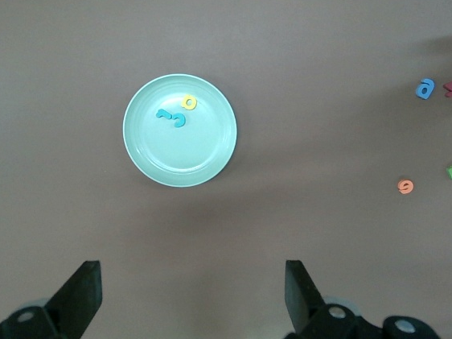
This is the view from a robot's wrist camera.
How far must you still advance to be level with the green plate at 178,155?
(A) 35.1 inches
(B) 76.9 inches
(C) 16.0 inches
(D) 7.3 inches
(C) 16.0 inches

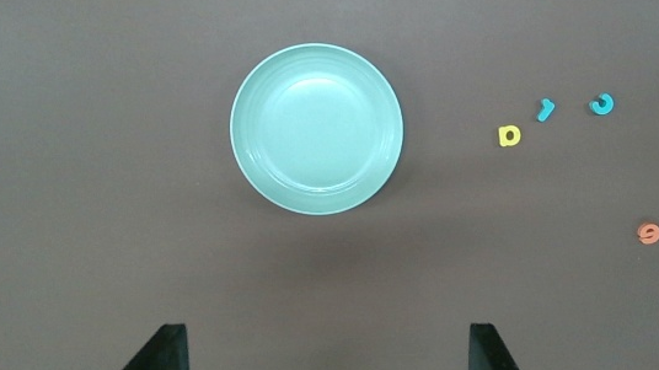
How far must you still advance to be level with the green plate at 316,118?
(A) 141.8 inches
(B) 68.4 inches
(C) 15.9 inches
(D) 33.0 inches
(C) 15.9 inches

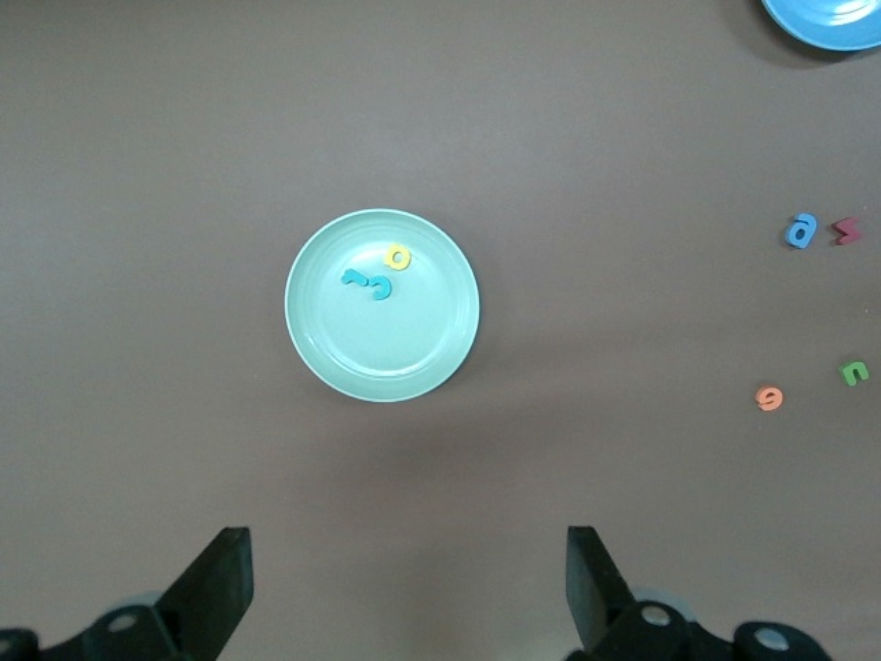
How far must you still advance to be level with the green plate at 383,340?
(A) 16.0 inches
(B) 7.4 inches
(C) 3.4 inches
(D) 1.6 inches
(A) 16.0 inches

